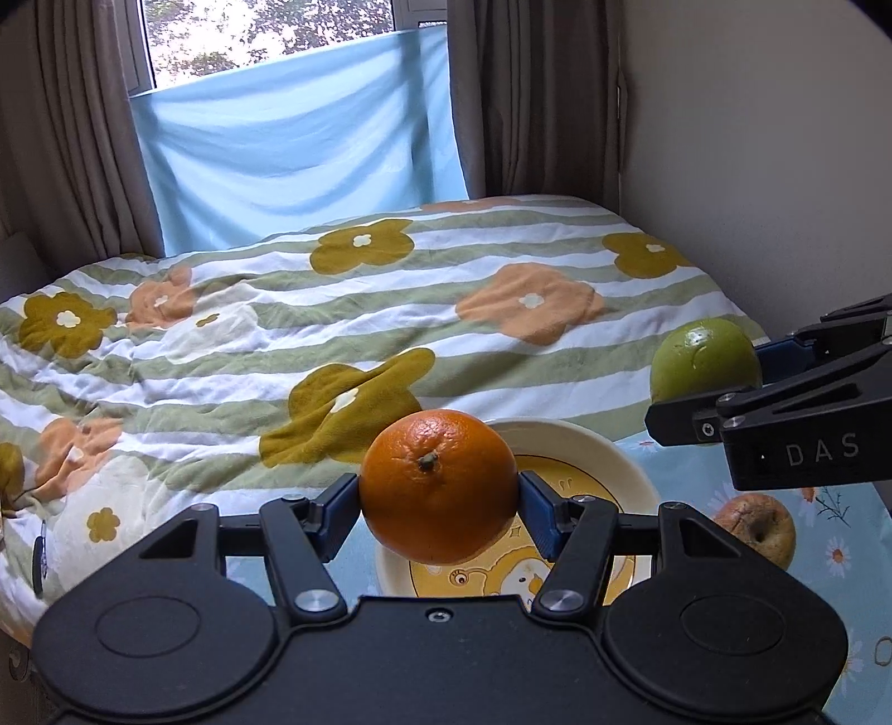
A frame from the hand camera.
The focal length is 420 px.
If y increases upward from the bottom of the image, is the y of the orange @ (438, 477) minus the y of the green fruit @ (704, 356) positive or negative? negative
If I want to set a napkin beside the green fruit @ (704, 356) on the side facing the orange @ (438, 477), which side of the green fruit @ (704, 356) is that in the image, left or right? left
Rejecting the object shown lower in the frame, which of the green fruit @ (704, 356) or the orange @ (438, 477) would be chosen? the green fruit
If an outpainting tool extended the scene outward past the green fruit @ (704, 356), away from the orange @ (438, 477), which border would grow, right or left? right
